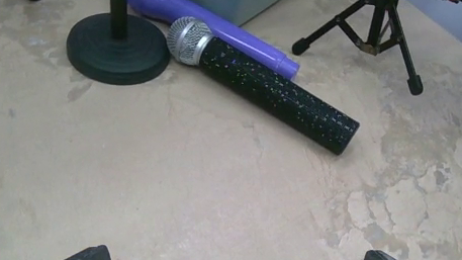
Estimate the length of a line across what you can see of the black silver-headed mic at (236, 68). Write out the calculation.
True size: about 22.6 cm
Edge pixels: (170, 29), (352, 137)
Apparent size = sqrt((352 - 170)^2 + (137 - 29)^2) = 212 px
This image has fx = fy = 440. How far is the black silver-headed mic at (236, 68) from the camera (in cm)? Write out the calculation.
Distance = focal length * true size / apparent size = 440 * 22.6 / 212 = 46.9 cm
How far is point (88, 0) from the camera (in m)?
0.53
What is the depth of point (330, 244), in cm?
40.2
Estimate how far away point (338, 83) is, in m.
0.55
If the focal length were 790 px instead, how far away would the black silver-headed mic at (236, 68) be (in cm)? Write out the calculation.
Distance = focal length * true size / apparent size = 790 * 22.6 / 212 = 84.2 cm
